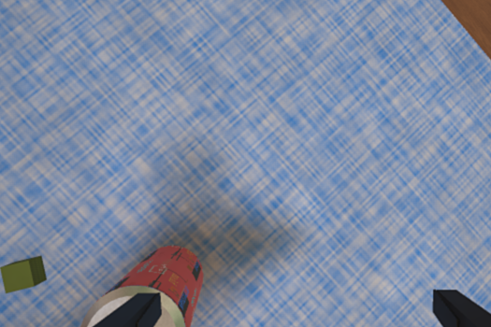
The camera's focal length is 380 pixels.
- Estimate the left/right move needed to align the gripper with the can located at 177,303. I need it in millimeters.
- That's 63 millimeters left.
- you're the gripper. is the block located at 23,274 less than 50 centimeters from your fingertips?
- Yes
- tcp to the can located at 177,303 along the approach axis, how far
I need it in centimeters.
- Around 7.5 centimeters forward.
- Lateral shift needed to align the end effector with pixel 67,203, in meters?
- Something like 0.187 meters left.
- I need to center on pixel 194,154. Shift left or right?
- Pretty sure it's left.
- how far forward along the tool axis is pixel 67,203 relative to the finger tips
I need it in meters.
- 0.191 meters more.
